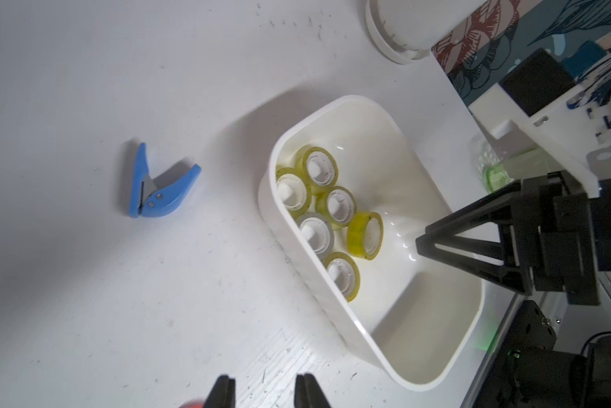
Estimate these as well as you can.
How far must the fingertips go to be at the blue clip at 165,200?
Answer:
0.168 m
